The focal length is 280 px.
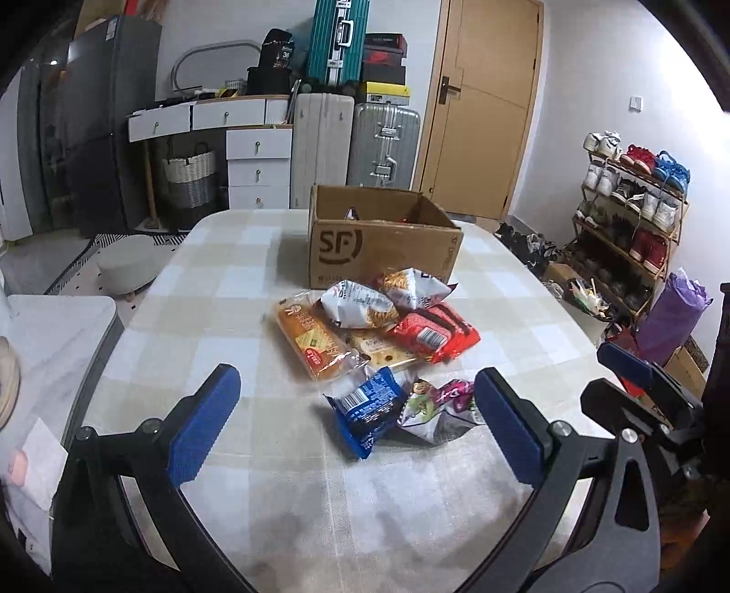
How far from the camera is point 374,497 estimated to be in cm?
18.2

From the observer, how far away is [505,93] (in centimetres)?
170.2

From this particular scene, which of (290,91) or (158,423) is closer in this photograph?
(158,423)

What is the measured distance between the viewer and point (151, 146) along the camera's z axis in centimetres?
123.5

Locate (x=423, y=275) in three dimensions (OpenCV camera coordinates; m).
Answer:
(0.086, -0.015, 0.357)

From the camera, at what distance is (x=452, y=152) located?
6.513 feet

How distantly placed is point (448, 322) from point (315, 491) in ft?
0.746

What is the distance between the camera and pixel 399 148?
1384mm

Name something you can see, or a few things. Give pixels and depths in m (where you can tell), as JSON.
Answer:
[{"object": "long orange bread pack", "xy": [315, 340], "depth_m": 0.280}, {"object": "pale biscuit pack", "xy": [380, 348], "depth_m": 0.306}, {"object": "wooden door", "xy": [484, 105], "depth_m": 1.759}, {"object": "desk", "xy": [219, 282], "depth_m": 0.389}, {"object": "blue snack packet", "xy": [367, 410], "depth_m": 0.224}, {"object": "shoe rack", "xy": [633, 218]}]

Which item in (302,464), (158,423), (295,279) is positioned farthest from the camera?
(295,279)

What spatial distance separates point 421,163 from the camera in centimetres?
201.1

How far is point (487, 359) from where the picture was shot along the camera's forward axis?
323 mm

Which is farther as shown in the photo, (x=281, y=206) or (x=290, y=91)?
(x=281, y=206)

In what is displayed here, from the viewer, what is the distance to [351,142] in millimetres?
1374

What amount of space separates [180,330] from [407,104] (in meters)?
1.646

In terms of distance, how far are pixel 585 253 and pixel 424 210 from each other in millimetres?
1634

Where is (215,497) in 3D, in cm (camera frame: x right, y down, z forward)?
(-11.4, 17.0, 15.8)

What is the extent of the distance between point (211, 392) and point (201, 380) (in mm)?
208
